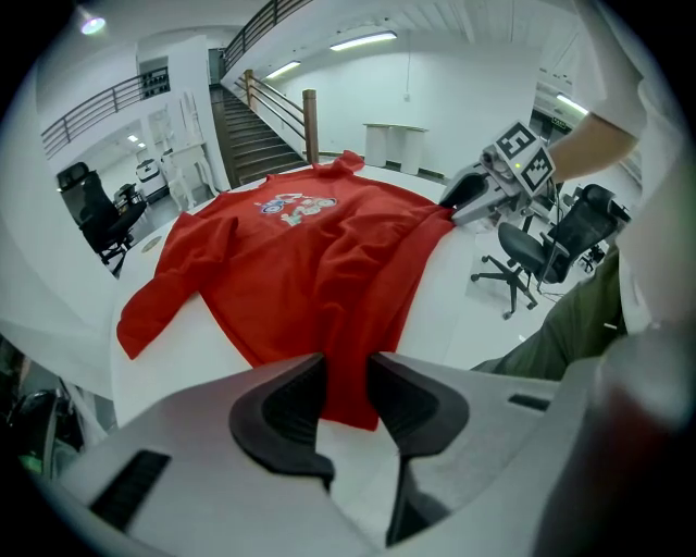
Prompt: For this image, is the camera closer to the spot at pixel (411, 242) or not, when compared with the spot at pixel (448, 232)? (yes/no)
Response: yes

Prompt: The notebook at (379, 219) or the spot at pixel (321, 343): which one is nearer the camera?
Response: No notebook in view, so I can't say.

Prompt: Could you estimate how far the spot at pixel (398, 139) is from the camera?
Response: 234.8 cm

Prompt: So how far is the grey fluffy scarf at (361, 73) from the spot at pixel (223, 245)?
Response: I can't spot any grey fluffy scarf.

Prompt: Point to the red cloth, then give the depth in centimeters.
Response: (317, 240), 18.3 cm

